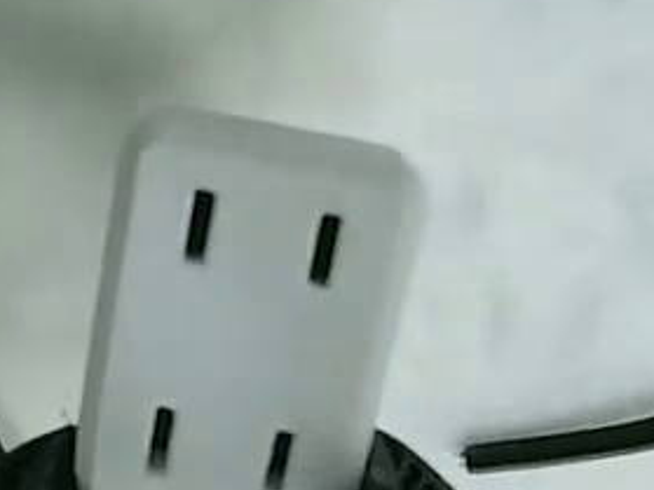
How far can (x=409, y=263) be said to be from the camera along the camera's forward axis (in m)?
0.12

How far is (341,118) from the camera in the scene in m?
0.15

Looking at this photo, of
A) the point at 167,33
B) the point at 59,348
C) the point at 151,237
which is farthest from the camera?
the point at 59,348

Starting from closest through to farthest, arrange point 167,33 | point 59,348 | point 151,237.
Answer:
point 151,237 < point 167,33 < point 59,348

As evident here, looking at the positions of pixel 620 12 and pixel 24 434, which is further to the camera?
pixel 24 434

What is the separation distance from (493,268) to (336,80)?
1.52 inches

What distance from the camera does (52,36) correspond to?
148 mm

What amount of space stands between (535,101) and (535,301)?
0.03 m

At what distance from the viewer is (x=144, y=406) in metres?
0.12

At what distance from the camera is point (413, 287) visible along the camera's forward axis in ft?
0.55

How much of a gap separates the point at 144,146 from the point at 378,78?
1.94 inches

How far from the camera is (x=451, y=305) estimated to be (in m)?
0.17

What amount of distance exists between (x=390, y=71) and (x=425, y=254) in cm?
2.9

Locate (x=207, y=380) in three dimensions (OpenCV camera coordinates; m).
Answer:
(-0.013, 0.015, 0.118)

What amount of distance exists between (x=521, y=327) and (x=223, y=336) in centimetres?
6.8

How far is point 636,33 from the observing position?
0.498 ft

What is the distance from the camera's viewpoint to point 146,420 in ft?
0.39

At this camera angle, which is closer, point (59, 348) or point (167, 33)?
point (167, 33)

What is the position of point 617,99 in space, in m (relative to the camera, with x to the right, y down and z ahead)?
(0.040, -0.020, 0.156)

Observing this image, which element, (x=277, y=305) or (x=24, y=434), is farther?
(x=24, y=434)

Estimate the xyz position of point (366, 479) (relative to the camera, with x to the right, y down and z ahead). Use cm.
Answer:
(0.5, 2.7, 12.2)

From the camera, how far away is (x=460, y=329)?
171 millimetres

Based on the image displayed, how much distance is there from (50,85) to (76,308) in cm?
3.7
